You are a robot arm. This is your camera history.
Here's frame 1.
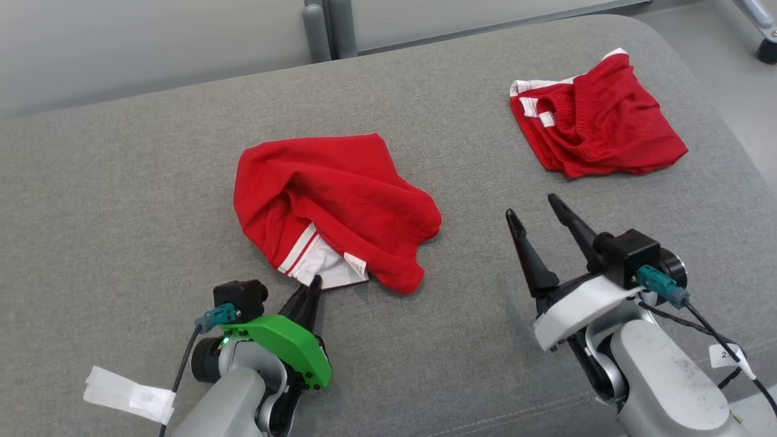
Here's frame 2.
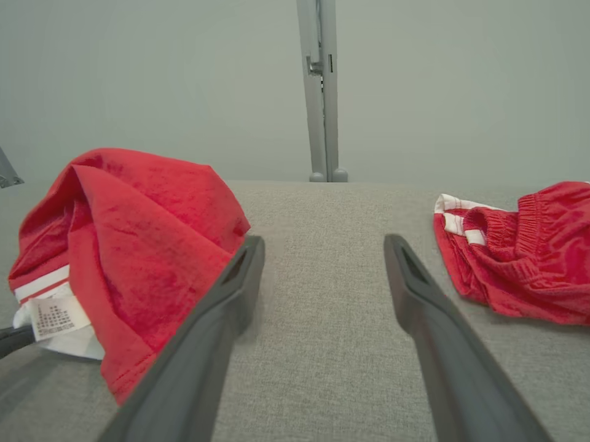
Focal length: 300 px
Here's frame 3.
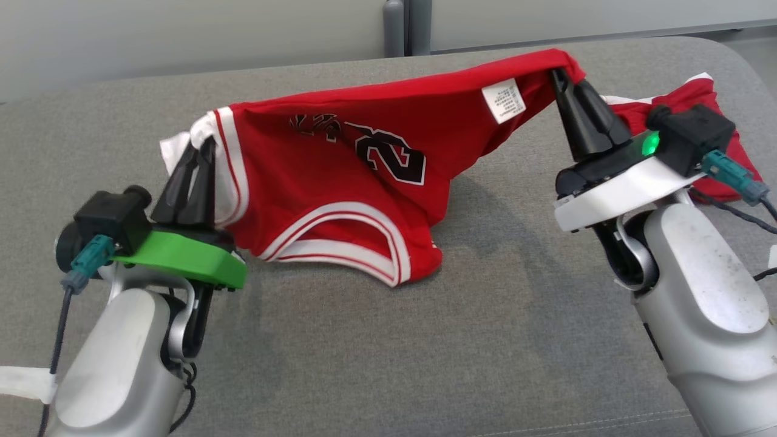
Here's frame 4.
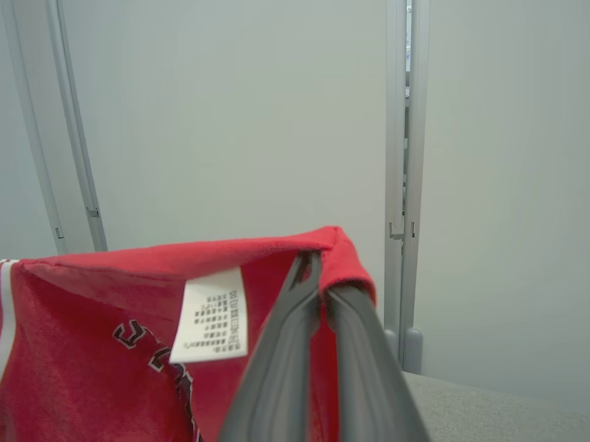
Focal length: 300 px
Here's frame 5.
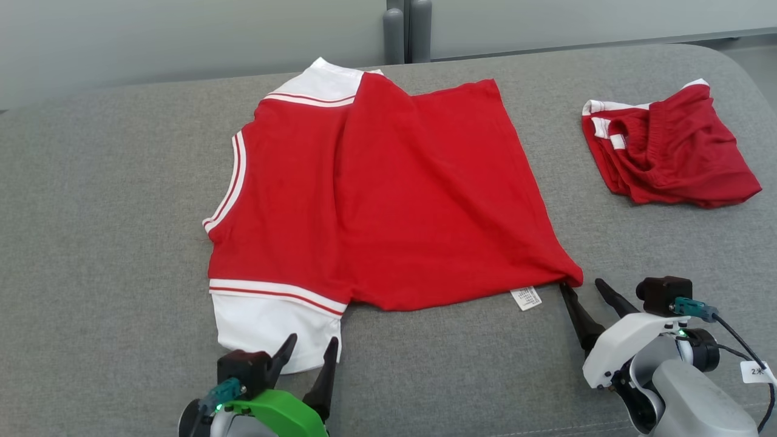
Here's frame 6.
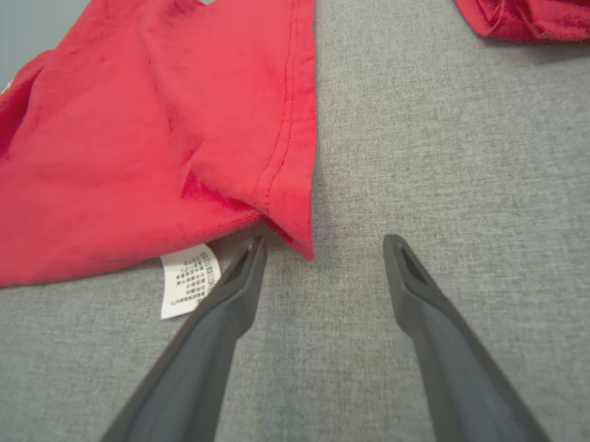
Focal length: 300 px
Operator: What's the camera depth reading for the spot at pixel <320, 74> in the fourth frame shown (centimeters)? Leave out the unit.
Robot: 61.5
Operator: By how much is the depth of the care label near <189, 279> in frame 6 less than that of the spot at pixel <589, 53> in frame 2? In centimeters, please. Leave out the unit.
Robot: 39.1
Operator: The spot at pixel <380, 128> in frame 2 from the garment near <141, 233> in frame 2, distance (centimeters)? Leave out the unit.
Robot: 59.3
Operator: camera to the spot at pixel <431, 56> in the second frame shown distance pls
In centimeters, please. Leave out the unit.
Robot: 57.4
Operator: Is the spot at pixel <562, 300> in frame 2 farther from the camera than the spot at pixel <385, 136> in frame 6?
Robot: Yes.
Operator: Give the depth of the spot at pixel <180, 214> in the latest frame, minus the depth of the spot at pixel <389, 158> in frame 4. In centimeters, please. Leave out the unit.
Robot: -47.1
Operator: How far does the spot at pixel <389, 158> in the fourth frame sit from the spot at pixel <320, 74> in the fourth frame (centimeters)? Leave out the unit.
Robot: 22.5
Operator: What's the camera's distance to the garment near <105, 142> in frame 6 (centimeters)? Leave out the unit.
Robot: 18.4
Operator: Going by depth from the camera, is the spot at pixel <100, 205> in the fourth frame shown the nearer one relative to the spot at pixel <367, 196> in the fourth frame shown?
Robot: No.
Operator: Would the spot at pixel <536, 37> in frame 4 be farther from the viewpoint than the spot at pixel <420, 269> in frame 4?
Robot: No.
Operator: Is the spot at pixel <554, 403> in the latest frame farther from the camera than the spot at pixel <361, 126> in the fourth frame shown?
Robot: No.
